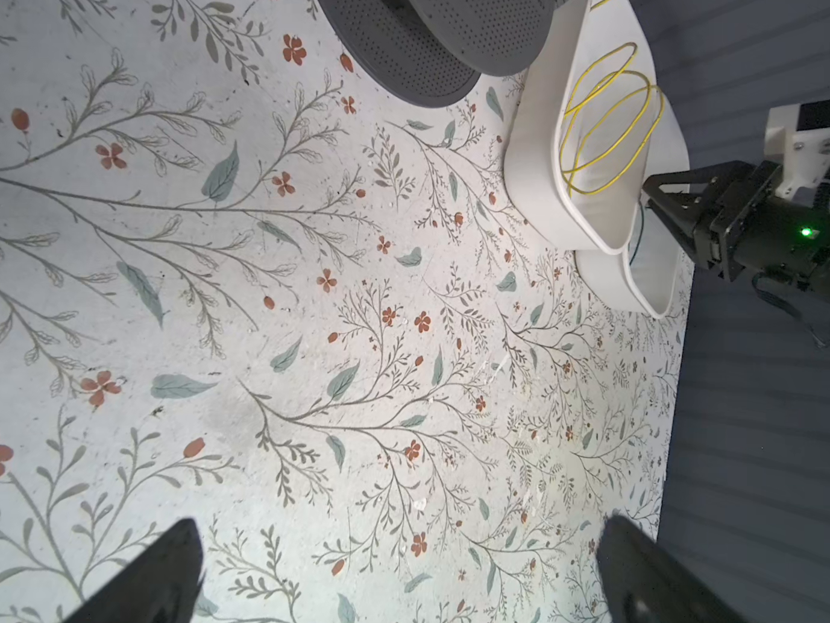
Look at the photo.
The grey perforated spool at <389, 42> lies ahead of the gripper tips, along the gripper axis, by 11.4 inches.
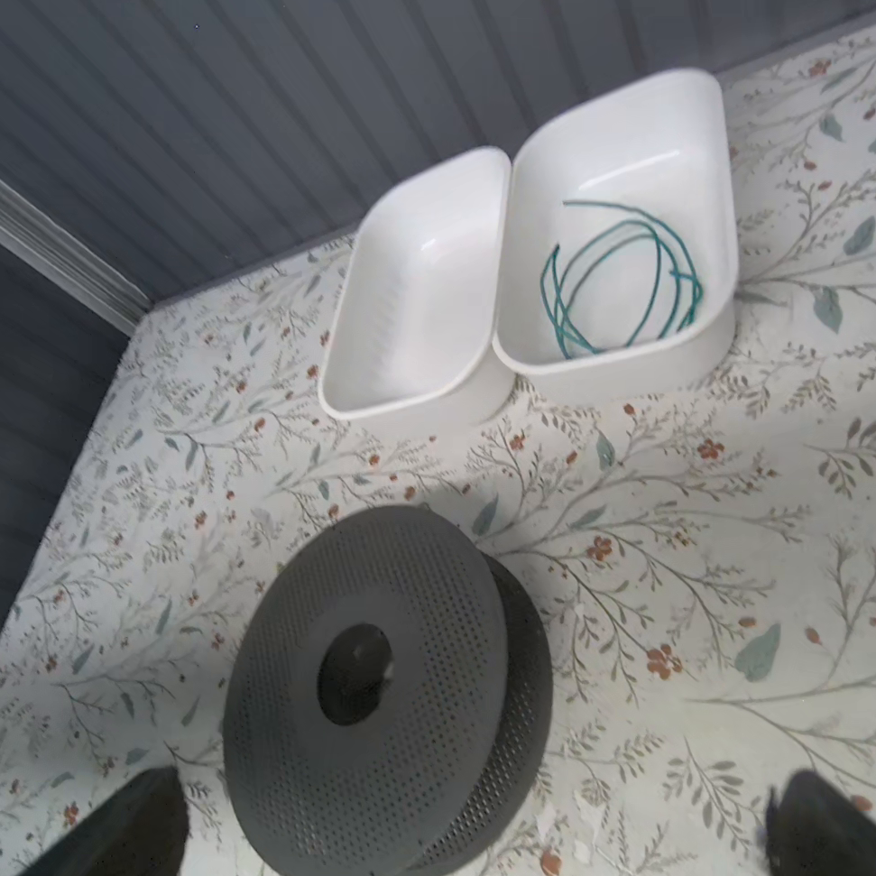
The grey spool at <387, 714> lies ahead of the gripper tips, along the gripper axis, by 6.9 inches.
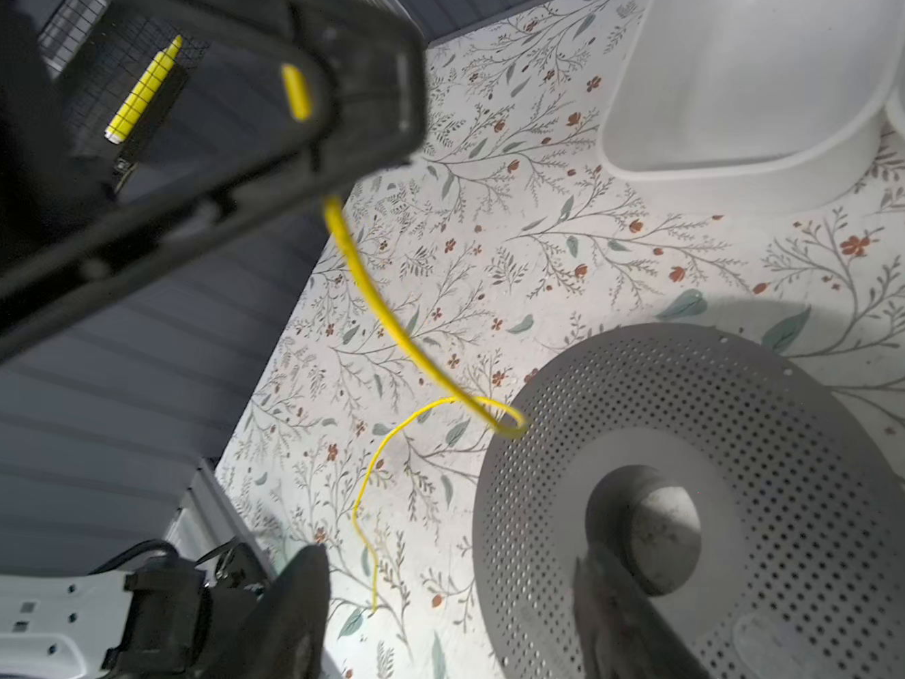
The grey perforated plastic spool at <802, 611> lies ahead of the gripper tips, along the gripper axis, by 1.7 inches.
